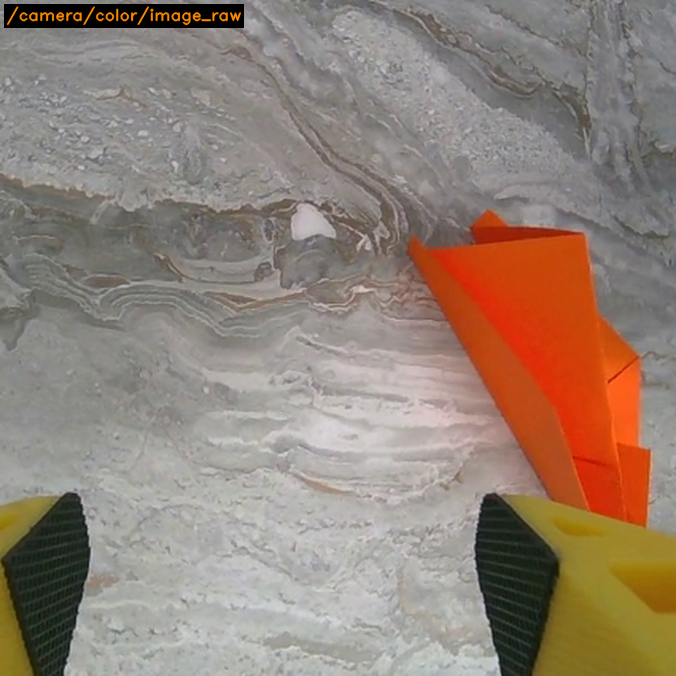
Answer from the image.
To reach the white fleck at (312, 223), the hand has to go right.
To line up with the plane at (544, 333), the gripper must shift right.
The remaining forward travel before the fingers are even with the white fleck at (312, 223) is 20 cm.
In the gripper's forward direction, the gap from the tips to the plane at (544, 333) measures 15 cm.
